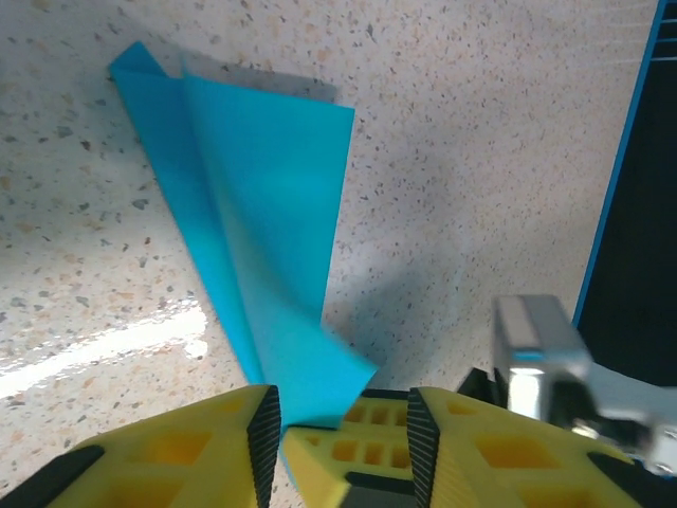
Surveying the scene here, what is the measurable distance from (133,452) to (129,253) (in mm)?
77

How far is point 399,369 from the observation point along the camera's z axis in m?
0.254

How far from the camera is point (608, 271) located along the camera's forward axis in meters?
0.517

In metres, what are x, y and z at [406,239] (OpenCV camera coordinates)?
(0.037, -0.007, 0.222)

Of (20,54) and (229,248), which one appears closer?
(20,54)

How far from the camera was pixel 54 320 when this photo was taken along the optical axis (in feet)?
0.381

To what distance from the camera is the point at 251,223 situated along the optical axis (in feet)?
0.489

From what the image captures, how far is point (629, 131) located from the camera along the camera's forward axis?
45.9cm

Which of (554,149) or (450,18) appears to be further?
(554,149)

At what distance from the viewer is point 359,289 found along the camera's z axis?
0.675 feet

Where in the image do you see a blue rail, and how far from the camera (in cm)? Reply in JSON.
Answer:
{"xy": [606, 213], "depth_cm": 49.6}

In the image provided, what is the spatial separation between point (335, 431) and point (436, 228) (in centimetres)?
12.4

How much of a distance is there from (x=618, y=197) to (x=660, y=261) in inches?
3.48

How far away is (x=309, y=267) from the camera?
176mm

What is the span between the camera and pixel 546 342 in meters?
0.136

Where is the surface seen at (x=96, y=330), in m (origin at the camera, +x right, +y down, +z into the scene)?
(-0.074, 0.024, 0.125)

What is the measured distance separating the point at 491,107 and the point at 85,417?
248 mm

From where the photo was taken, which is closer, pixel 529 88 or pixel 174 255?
pixel 174 255
